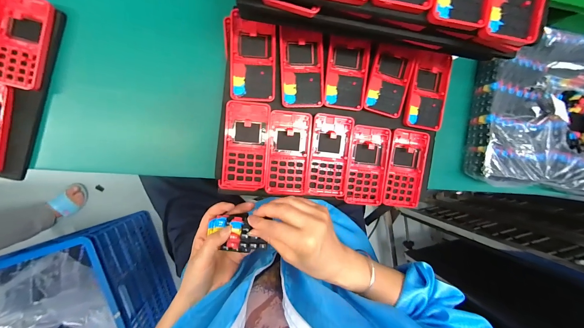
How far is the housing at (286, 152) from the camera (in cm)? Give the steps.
Edge pixels: (291, 111), (283, 195)
Actual span ~ 12.6 cm
Span in pixels = sqrt((291 - 283)**2 + (195 - 111)**2) = 84 px
Focal length ~ 250 px
Distance from the camera = focal length * actual span / span in pixels = 250 * 12.6 / 84 = 37.5 cm
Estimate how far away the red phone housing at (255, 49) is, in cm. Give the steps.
Edge pixels: (236, 8), (235, 100)
Actual span ~ 12.9 cm
Span in pixels = sqrt((236 - 235)**2 + (100 - 8)**2) = 92 px
Distance from the camera = focal length * actual span / span in pixels = 250 * 12.9 / 92 = 35.1 cm
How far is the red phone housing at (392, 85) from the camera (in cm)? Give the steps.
Edge pixels: (397, 46), (379, 114)
Actual span ~ 10.9 cm
Span in pixels = sqrt((397 - 379)**2 + (114 - 46)**2) = 70 px
Distance from the camera = focal length * actual span / span in pixels = 250 * 10.9 / 70 = 38.9 cm
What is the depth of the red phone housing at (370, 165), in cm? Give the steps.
Edge pixels: (372, 126), (360, 205)
Actual span ~ 12.4 cm
Span in pixels = sqrt((372 - 360)**2 + (205 - 126)**2) = 80 px
Distance from the camera = focal length * actual span / span in pixels = 250 * 12.4 / 80 = 38.8 cm
